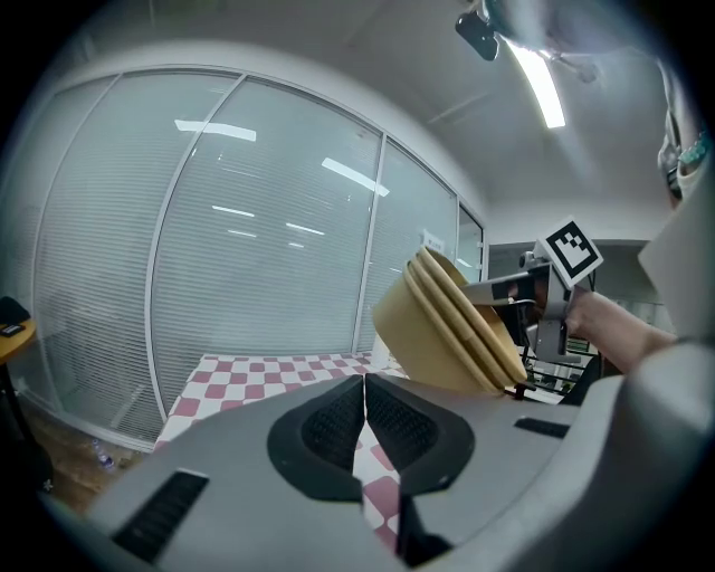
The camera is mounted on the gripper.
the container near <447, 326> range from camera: 9 cm.
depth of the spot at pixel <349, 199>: 94 cm.
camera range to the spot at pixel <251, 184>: 66 cm.
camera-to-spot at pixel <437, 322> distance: 9 cm.
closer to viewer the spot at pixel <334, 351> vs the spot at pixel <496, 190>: The spot at pixel <334, 351>.
